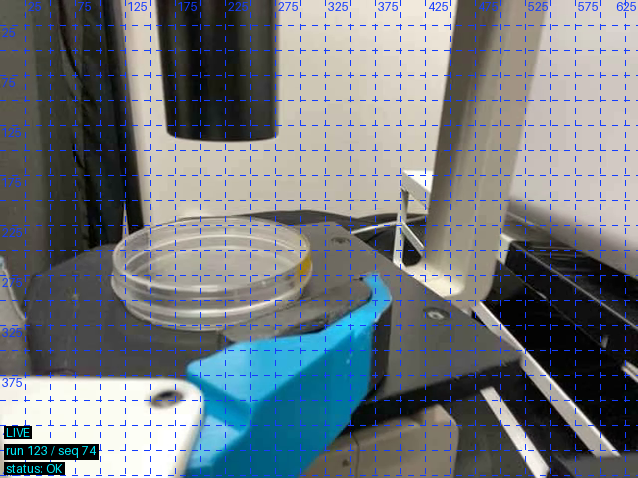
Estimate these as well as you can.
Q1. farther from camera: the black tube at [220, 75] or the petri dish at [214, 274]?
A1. petri dish

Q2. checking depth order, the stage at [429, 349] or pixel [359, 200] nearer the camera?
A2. stage at [429, 349]

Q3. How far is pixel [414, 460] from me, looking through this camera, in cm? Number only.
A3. 22.8

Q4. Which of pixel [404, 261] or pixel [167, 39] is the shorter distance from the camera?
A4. pixel [167, 39]

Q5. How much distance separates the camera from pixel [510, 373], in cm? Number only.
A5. 17.8

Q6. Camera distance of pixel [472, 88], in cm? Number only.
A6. 23.3

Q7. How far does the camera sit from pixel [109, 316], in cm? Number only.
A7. 19.6

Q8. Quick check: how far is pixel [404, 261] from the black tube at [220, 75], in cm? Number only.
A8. 47.8

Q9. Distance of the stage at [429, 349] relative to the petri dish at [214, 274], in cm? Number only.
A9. 9.9

